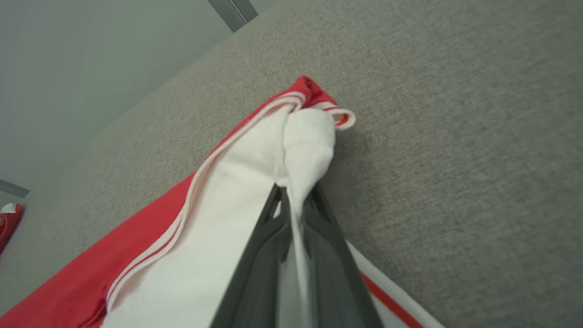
Q1. Find the distance between the spot at column 224, row 117 and the camera. Report lengths in centimetres. Number only.
A1. 20.2

Q2. If I'm looking through this camera, how far away is the spot at column 225, row 122 in centimetres? Number only.
A2. 19.8

Q3. Determine the additional camera distance of the spot at column 203, row 152 over the spot at column 391, row 59. Report lengths in centimetres. Number only.
A3. 4.4

